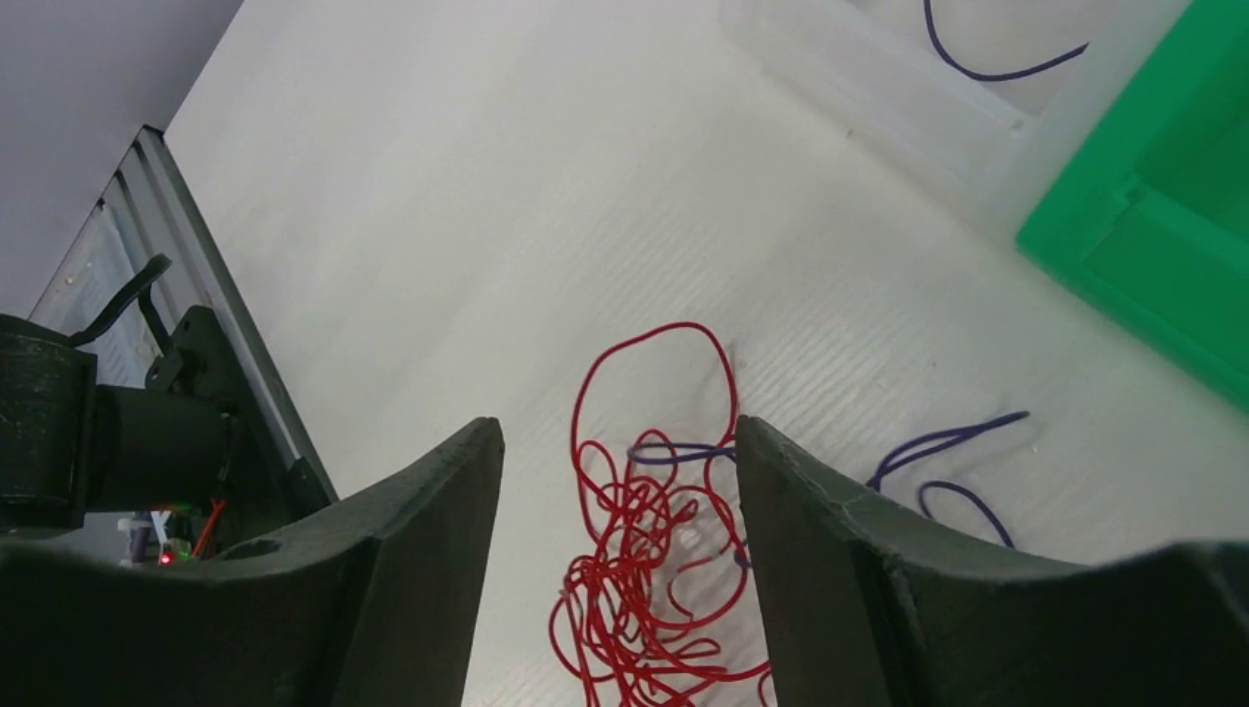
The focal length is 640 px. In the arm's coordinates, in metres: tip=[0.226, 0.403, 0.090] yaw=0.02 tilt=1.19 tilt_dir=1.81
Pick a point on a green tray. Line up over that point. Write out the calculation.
Green tray: pixel (1133, 231)
Going straight down, the gripper lands at: (730, 454)
Gap right in the image ~ 0.110 m
Gap up in the image ~ 0.040 m
Image right, in the arm's axes = (cos(yaw), sin(yaw)) = (cos(0.02), sin(0.02)) = (1.000, 0.020)
Image up, in the arm's axes = (-sin(yaw), cos(yaw)) = (-0.020, 1.000)
Move = gap right * image right + gap up * image up = 0.110 * (1.000, 0.020) + 0.040 * (-0.020, 1.000) = (0.109, 0.042) m
Goal = tip + move = (0.226, 0.403) + (0.109, 0.042) = (0.335, 0.445) m
Length of the move = sqrt(0.109**2 + 0.042**2) = 0.117 m
Lined up already (within 0.02 m)? 0.117 >= 0.02, so no
